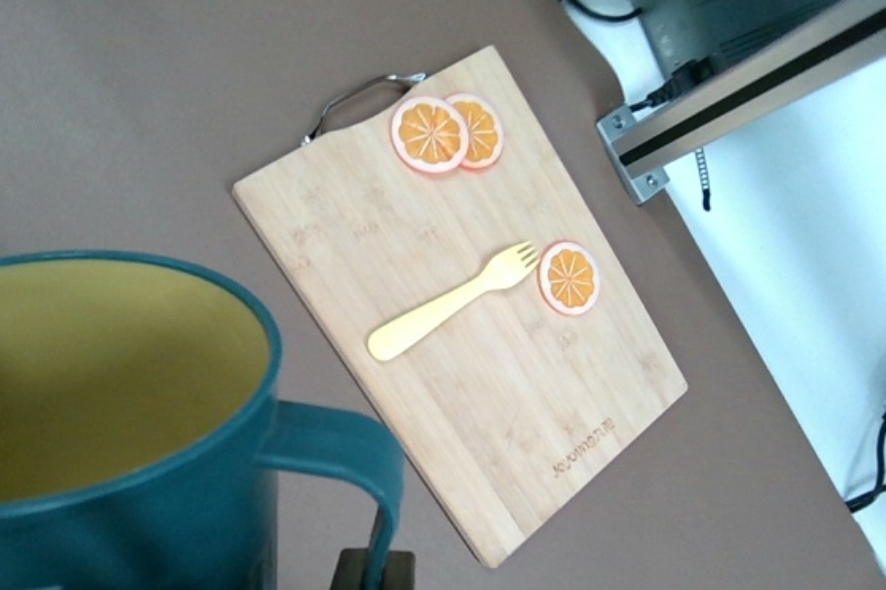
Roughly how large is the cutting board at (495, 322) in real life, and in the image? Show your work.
Actual size ~ 32.2 cm
Edges: (364, 122), (595, 475)
Apparent size = sqrt((595 - 364)**2 + (475 - 122)**2) = 422 px
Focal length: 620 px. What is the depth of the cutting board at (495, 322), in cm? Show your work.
Depth = focal length * actual size / apparent size = 620 * 32.2 / 422 = 47.3 cm
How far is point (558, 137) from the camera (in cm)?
51.0
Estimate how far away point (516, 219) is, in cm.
47.7
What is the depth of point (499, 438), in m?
0.464
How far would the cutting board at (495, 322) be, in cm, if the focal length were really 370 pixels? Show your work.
Depth = focal length * actual size / apparent size = 370 * 32.2 / 422 = 28.2 cm
